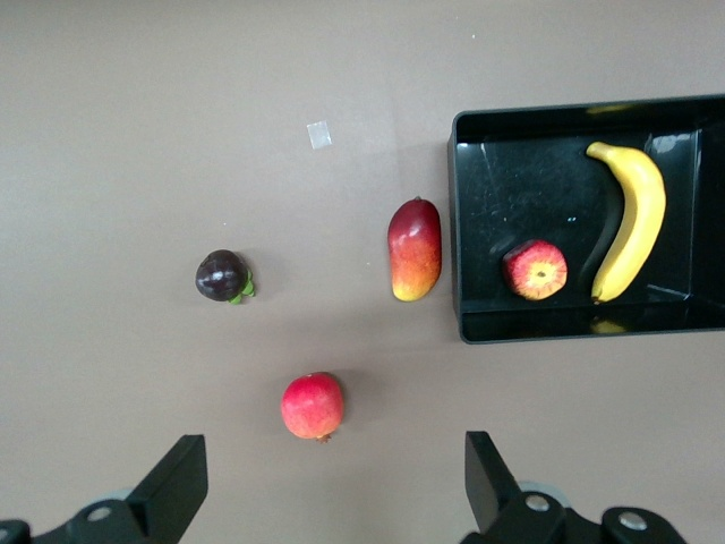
The small streaky red apple at [535, 266] is the target. How far do I shift sideways and vertically to align?
Options: 7.8 inches right, 1.8 inches up | 7.8 inches left, 1.8 inches down | 7.8 inches right, 1.8 inches down | 7.8 inches left, 1.8 inches up
-> 7.8 inches right, 1.8 inches up
How much does the wrist need to advance for the fingertips to be even with the small streaky red apple at [535, 266]?
Options: 13.0 inches | 19.0 inches
-> 13.0 inches
